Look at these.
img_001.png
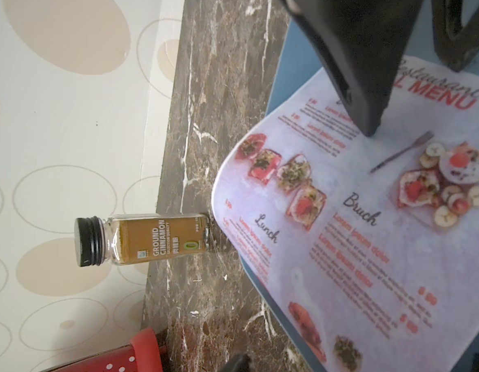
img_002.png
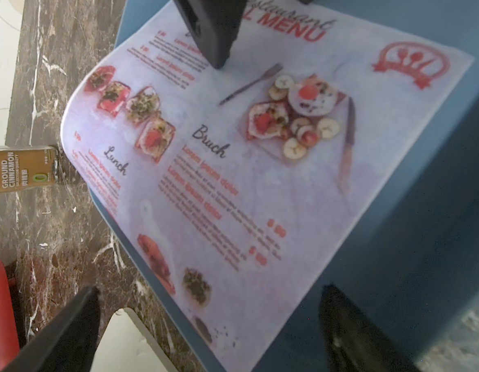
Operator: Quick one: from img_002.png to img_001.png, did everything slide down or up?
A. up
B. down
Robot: B. down
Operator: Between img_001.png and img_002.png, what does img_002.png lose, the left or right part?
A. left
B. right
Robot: A. left
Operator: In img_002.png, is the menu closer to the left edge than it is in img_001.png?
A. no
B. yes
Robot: B. yes
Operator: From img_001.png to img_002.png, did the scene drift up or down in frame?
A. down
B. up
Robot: B. up
